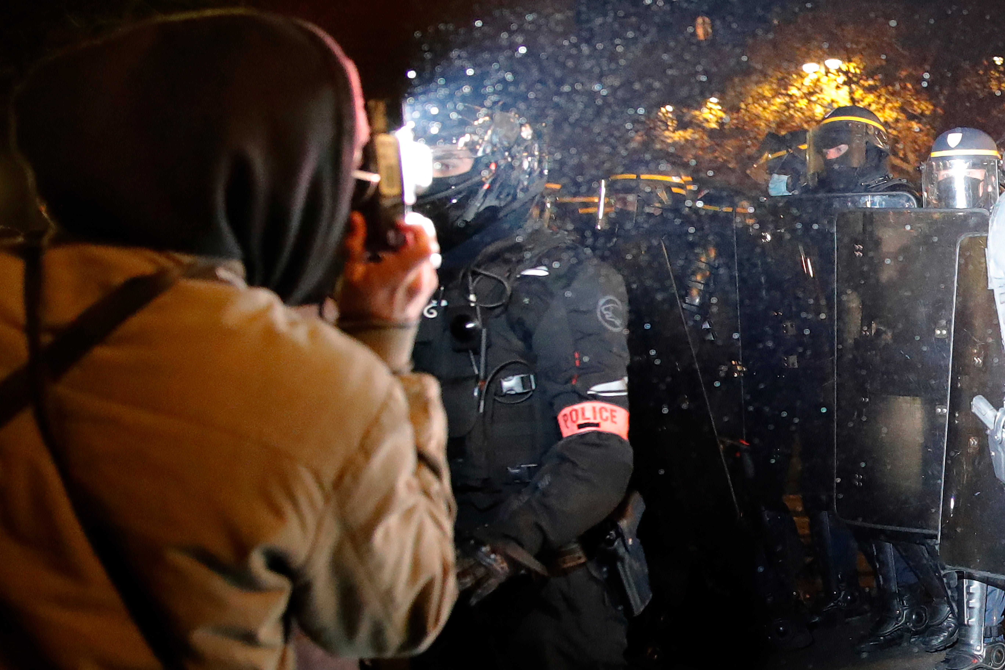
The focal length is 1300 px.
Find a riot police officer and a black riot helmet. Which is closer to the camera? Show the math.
Riot police officer: pixel (895, 563), depth ≈ 445.1 cm
Black riot helmet: pixel (477, 168), depth ≈ 309.6 cm
Depths: 309.6 < 445.1
Closer: black riot helmet
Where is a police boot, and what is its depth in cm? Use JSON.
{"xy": [893, 607], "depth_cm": 427.3}
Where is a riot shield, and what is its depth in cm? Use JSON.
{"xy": [894, 363], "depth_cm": 374.1}
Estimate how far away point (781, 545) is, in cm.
449.9
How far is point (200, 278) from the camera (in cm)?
187.4
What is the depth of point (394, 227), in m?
2.158
